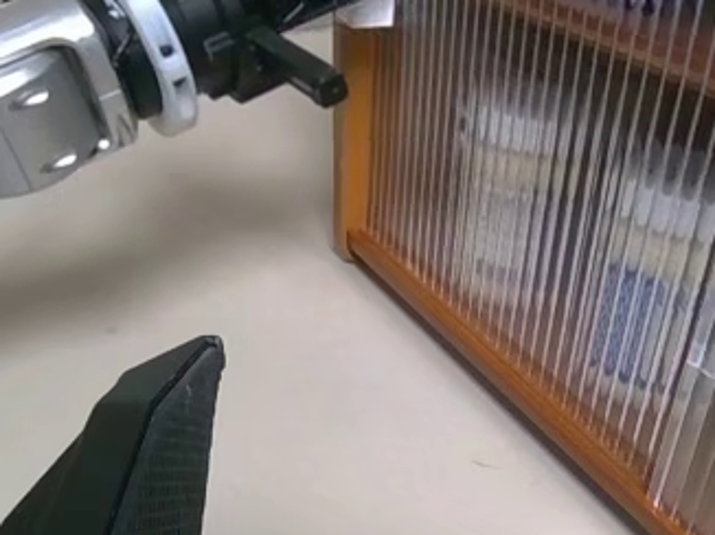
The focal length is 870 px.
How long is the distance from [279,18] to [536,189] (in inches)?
4.33

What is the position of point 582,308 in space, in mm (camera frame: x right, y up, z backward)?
(79, -14, -300)

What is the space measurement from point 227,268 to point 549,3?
0.725 feet

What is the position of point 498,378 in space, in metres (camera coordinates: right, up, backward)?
(0.057, -0.045, -0.345)

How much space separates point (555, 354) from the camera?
1.042ft

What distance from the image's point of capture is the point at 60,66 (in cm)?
28.7

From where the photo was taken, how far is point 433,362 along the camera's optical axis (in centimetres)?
38.1

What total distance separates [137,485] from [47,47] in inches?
9.34

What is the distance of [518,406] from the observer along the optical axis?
33.9 cm

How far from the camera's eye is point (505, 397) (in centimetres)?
36.1

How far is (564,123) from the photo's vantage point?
284 millimetres

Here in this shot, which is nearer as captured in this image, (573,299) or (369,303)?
(573,299)

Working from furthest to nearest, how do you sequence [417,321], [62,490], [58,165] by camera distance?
[417,321] > [58,165] > [62,490]

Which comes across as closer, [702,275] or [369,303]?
[702,275]

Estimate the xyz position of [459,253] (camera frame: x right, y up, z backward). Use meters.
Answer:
(0.043, 0.006, -0.361)

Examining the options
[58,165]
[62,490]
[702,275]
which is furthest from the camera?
[58,165]

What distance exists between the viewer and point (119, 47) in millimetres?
291

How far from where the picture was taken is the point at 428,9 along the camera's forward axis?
0.340 meters

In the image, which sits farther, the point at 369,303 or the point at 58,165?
the point at 369,303

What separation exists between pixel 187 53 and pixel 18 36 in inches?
2.09

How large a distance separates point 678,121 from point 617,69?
28 millimetres

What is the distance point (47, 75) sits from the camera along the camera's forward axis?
0.284m

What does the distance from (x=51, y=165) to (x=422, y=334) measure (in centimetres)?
17.8
